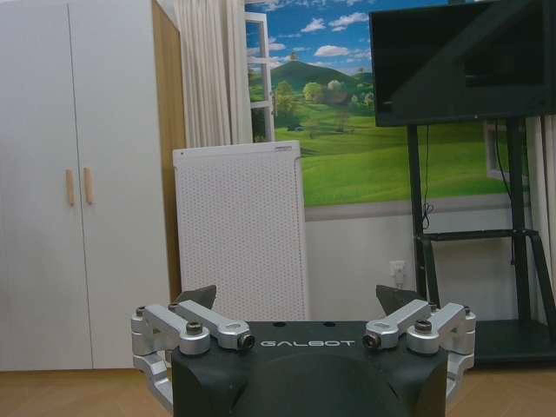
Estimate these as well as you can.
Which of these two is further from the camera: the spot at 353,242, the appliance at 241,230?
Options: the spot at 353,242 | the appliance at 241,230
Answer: the spot at 353,242
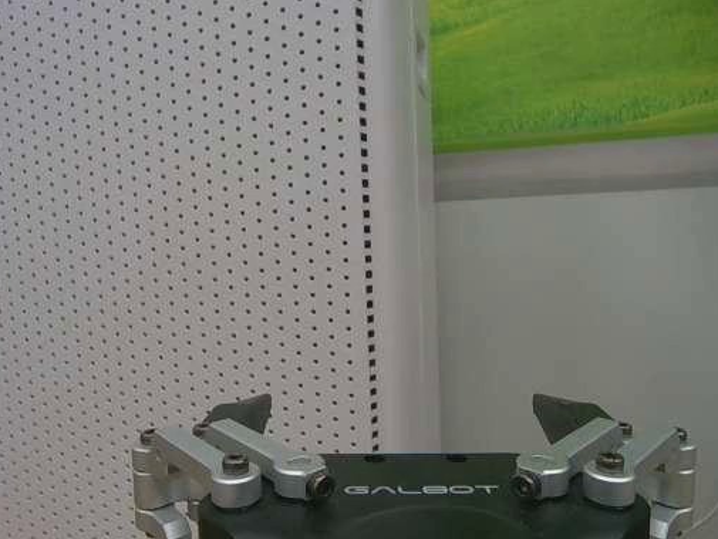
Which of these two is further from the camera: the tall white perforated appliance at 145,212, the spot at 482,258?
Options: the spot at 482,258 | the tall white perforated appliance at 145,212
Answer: the spot at 482,258
